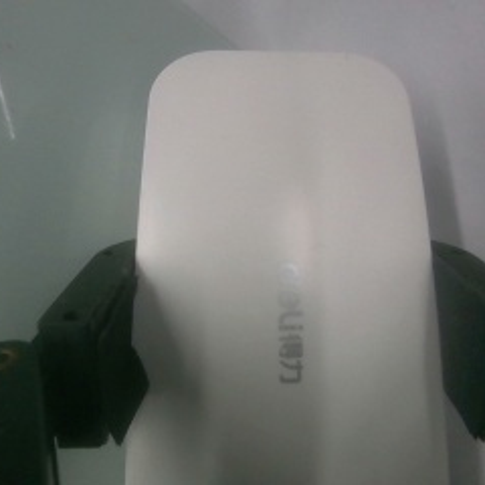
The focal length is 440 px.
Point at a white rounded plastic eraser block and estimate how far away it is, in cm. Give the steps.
Location: (285, 330)
Opposite edges: (138, 268), (429, 268)
Size in pixels = 429 − 138 = 291 px
Physical size ≈ 5.3 cm
Depth = focal length × physical size / size in pixels = 440 × 5.3 / 291 = 8.0 cm
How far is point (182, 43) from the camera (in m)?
0.196
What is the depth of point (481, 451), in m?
0.093
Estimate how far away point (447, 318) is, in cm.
7.7
